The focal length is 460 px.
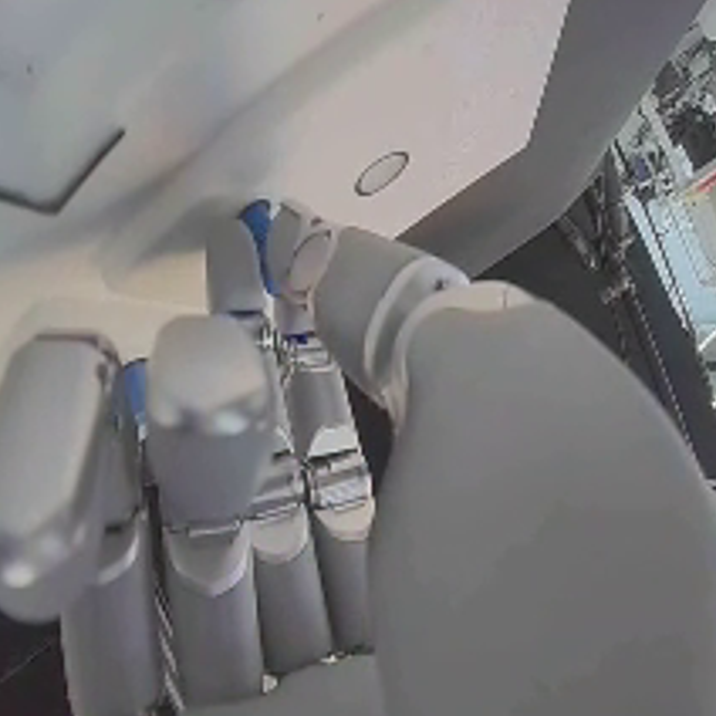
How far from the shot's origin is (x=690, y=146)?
93.23 inches

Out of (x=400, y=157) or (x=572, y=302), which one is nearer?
(x=400, y=157)

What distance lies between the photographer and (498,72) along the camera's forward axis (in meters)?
0.150

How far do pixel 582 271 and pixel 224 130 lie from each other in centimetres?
66.8

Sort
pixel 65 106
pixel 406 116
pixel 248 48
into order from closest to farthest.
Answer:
pixel 65 106
pixel 248 48
pixel 406 116

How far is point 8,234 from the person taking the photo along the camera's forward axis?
0.083 meters

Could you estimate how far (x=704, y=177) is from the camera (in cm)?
220.0

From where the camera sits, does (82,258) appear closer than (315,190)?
Yes

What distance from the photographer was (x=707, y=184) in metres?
2.201

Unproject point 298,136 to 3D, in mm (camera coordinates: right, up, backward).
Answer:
(-17, 48, -118)

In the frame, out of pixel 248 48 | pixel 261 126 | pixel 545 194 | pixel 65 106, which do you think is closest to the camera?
pixel 65 106

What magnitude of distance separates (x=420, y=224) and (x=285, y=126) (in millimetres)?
165

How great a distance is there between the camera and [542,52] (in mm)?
154

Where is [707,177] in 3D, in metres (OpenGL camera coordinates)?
(2.114, 0.924, -2.186)

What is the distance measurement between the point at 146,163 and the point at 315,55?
4.2cm

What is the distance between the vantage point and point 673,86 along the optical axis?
2408 millimetres

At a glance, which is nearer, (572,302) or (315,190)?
(315,190)

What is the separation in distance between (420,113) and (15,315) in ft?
0.441

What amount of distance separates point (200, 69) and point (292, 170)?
0.052 metres

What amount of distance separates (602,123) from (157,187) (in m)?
0.319

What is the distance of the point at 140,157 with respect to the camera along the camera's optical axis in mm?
90

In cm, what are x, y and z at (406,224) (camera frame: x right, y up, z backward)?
(2.6, 5.9, -24.6)

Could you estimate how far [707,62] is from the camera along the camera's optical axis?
2290mm
